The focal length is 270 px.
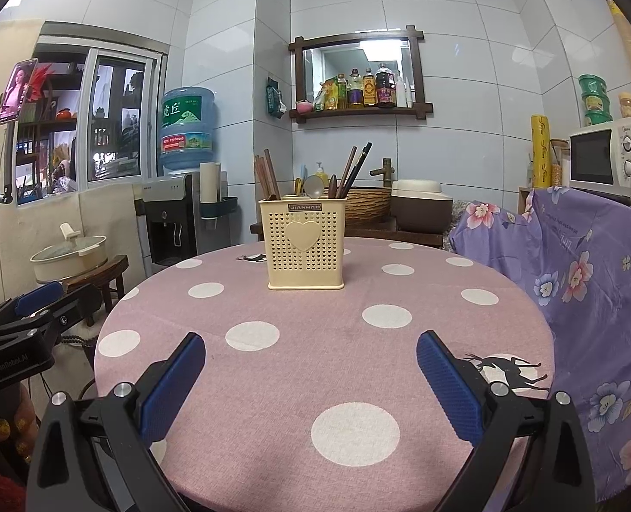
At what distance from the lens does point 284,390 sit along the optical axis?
228 millimetres

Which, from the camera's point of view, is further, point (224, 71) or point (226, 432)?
point (224, 71)

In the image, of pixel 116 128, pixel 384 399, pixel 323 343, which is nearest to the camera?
pixel 384 399

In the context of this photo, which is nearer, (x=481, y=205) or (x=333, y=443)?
(x=333, y=443)

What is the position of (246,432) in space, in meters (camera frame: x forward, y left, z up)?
(0.177, 0.056, -0.145)

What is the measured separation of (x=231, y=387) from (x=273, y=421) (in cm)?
6.2

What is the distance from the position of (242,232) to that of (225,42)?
1.032 metres

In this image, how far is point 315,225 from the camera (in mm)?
426

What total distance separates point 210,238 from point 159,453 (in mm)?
1078

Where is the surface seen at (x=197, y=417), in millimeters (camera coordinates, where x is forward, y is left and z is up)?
(186, 104, -143)

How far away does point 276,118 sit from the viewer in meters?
1.243

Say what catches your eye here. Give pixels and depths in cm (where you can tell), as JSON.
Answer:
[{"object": "basket", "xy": [365, 202], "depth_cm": 100.3}, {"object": "purple floral cloth", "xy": [589, 291]}]

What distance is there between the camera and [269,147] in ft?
4.020

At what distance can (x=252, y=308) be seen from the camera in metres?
0.396

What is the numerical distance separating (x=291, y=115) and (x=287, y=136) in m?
0.133

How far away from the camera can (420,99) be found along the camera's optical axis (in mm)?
1107

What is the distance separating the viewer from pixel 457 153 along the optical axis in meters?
1.154

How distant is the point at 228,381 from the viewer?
238 mm
